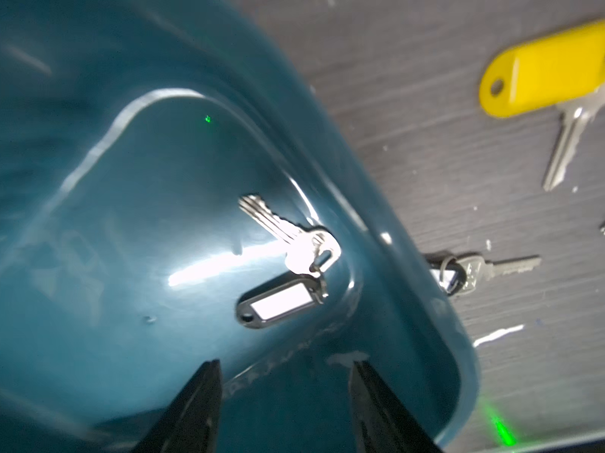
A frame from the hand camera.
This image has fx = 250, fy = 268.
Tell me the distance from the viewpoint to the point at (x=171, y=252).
approximately 12 cm
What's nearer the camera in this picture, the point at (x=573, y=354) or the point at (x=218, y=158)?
the point at (x=218, y=158)
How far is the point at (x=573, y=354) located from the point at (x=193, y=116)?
approximately 27 cm
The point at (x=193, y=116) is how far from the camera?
approximately 9 cm
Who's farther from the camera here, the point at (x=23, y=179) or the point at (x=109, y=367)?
the point at (x=109, y=367)
